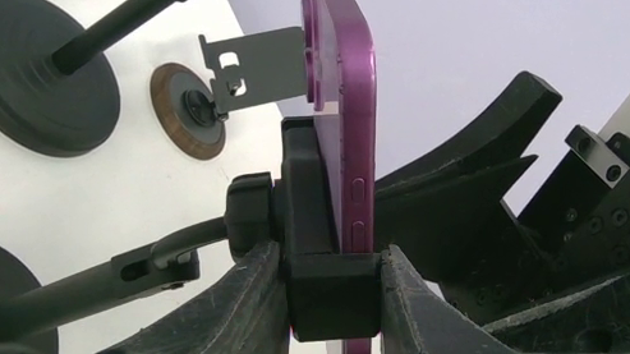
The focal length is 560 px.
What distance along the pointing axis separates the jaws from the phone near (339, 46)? about 0.4 in
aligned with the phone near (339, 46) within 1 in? no
